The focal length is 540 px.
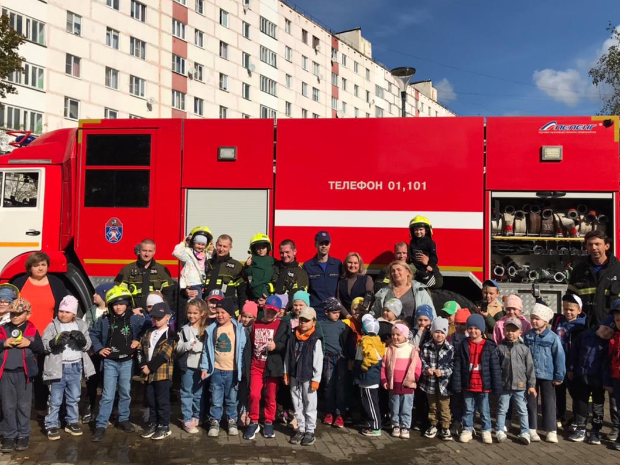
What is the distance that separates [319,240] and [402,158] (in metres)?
1.85

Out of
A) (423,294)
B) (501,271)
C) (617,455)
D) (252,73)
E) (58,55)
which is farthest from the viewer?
(252,73)

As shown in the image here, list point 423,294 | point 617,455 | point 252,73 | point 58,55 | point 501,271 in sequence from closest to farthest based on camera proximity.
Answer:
point 617,455, point 423,294, point 501,271, point 58,55, point 252,73

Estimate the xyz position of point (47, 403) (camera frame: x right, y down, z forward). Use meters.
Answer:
(-2.97, 1.93, 6.12)

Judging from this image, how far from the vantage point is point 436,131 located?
7.36 meters

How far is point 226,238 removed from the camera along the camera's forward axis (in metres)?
6.32

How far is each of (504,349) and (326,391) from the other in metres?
1.90

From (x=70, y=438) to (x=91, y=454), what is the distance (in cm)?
56

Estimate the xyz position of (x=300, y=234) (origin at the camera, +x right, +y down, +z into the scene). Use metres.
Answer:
(-0.14, 0.03, 7.49)

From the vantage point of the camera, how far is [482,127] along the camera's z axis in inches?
288

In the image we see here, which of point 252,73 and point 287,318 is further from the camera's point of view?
point 252,73

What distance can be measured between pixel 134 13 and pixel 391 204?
31.0 metres

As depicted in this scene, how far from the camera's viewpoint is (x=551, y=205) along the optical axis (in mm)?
7398

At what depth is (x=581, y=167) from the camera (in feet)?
23.5

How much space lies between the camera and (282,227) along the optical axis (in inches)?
296

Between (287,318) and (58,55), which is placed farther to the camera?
(58,55)

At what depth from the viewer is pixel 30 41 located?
27.0 meters

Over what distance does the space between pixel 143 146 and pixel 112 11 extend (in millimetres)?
27714

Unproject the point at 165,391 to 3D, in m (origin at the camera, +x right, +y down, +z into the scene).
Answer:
(-1.45, 1.59, 5.43)

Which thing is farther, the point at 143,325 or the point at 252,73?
the point at 252,73

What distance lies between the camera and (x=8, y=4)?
85.9 feet

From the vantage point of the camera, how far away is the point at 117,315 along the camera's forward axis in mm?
5583

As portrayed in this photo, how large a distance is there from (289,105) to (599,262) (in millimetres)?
41727
